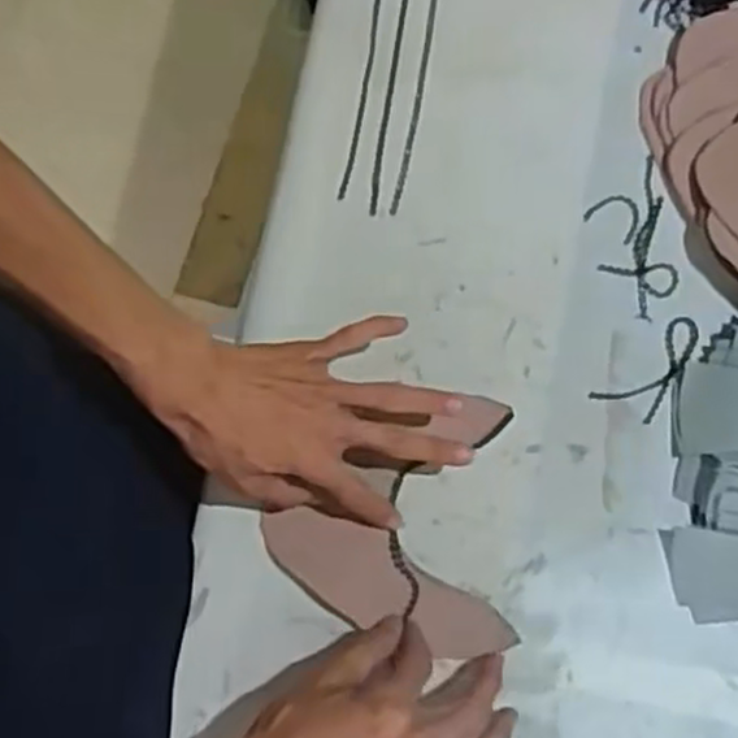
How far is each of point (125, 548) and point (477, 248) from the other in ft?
1.054

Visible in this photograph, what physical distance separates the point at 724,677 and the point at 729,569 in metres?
0.069

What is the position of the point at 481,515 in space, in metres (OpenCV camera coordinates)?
(0.075, 0.096, 0.639)

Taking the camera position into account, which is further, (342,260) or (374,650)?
(342,260)

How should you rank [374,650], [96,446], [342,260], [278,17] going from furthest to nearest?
[278,17] → [342,260] → [374,650] → [96,446]

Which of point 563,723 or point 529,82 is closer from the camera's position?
point 563,723

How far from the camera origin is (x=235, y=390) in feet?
1.816

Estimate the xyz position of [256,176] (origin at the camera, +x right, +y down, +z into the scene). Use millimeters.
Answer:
(-176, -303, 1485)

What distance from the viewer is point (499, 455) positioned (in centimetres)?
64.6

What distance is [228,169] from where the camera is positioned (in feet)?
4.922

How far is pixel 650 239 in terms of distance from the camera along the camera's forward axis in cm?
66.9

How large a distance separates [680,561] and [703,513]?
0.115 feet

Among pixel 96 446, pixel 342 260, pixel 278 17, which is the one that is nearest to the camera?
pixel 96 446

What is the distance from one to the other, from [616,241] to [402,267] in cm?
15.4

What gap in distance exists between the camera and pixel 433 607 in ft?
2.064

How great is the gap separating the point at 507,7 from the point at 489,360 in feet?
0.915

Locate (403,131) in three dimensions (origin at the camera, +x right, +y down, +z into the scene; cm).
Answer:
(2.5, -17.4, 69.1)

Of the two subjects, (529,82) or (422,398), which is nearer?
(422,398)

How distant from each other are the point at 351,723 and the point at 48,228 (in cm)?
30.4

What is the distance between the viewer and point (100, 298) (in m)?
0.471

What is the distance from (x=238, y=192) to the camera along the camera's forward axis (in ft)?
4.869

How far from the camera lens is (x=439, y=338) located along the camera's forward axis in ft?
2.165

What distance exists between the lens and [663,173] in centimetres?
67.6
